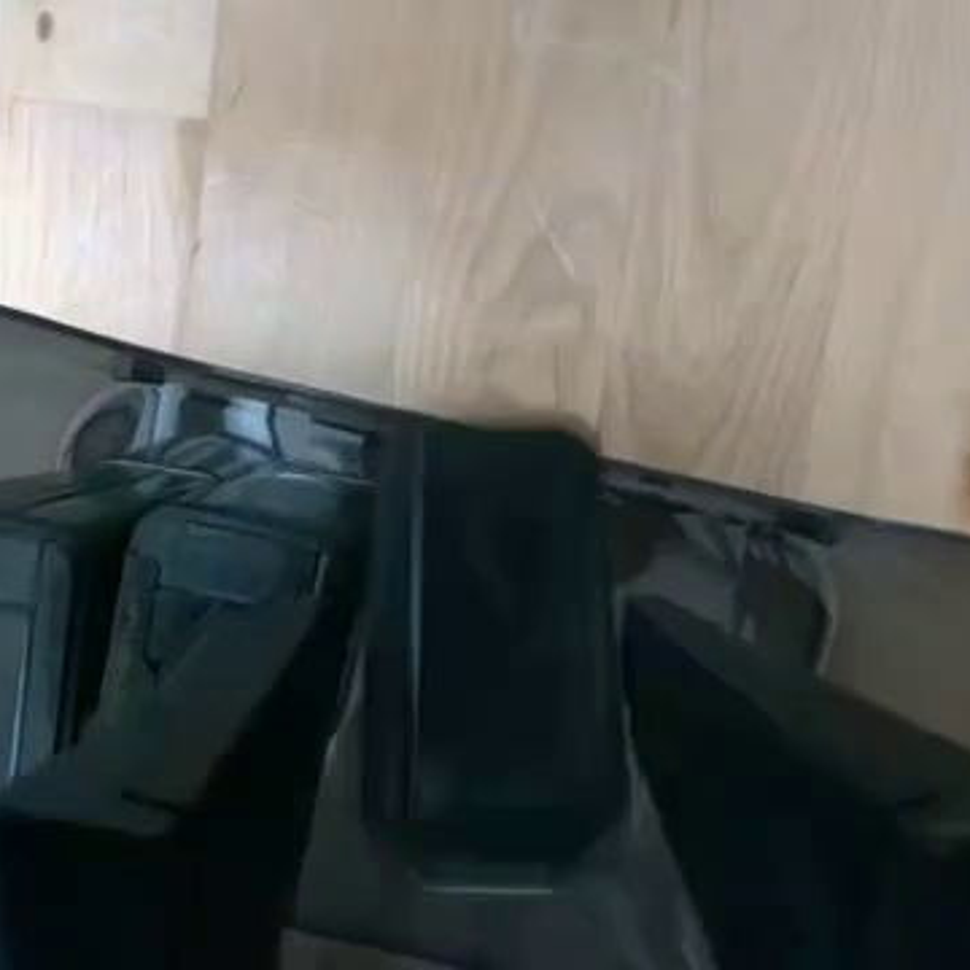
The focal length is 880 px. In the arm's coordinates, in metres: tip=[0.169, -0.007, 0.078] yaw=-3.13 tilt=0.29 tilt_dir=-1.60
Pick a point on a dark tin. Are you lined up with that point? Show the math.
Dark tin: at (486, 634)
Going straight down, the gripper lands at: (467, 646)
Gap right in the picture ≈ 0.001 m
Gap up in the picture ≈ 0.005 m
Picture right, in the arm's axes = (cos(yaw), sin(yaw)) = (cos(-3.13), sin(-3.13)) = (-1.000, -0.012)
Picture up, in the arm's axes = (-sin(yaw), cos(yaw)) = (0.012, -1.000)
Move = gap right × picture right + gap up × picture up = 0.001 × (-1.000, -0.012) + 0.005 × (0.012, -1.000) = (-0.001, -0.005) m
Goal = tip + move = (0.169, -0.007) + (-0.001, -0.005) = (0.168, -0.012) m
Distance to move = √((-0.001)² + (-0.005)²) = 0.005 m
Lined up (within 0.02 m)? 0.005 < 0.02, so yes
